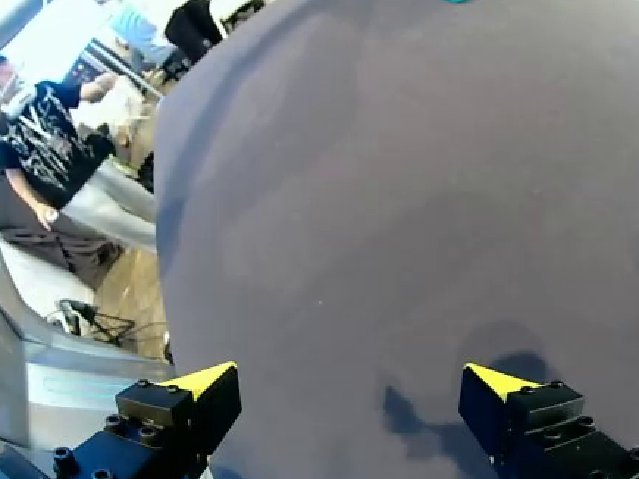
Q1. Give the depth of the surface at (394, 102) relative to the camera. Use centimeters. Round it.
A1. roughly 33 cm

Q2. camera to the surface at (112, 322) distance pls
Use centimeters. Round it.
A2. roughly 207 cm

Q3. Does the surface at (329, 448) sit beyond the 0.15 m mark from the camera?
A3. yes

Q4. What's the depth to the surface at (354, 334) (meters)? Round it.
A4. roughly 0.26 m

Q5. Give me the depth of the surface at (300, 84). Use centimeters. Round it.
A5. roughly 44 cm

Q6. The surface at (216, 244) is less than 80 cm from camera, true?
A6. yes

